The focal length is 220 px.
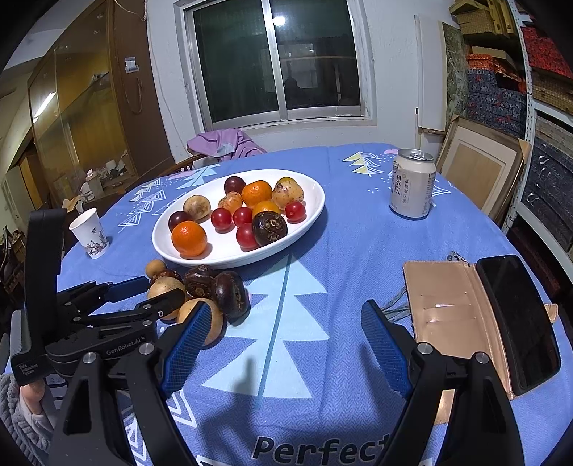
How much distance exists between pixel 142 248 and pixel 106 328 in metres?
0.257

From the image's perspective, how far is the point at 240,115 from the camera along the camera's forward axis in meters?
1.374

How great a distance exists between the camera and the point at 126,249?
329 millimetres

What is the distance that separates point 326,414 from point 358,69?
1584mm

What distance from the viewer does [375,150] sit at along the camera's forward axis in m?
0.522

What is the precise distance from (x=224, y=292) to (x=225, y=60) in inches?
62.30

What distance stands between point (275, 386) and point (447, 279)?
19.2 cm

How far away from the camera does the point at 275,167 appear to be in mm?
506

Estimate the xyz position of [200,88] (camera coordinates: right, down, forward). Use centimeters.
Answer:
(-58.7, -100.5, 122.4)

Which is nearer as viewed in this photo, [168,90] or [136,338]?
[136,338]

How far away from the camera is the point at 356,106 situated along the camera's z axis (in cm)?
125.4

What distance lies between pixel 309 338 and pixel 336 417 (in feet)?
0.237

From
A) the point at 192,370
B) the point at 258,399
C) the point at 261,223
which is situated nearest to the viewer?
the point at 258,399

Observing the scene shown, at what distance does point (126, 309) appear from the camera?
21.3 centimetres

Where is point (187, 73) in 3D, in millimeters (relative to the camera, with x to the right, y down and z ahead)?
(-650, -1062, 1083)

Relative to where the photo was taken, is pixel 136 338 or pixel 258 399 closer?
pixel 136 338

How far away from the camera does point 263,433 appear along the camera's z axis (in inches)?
4.20

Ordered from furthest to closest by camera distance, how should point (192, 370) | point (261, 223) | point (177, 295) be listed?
1. point (261, 223)
2. point (177, 295)
3. point (192, 370)

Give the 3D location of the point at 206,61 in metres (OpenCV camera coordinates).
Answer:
(-0.542, -1.189, 1.125)

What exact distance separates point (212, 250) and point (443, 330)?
272mm

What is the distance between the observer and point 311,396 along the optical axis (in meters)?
0.128

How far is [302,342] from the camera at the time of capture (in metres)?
0.168
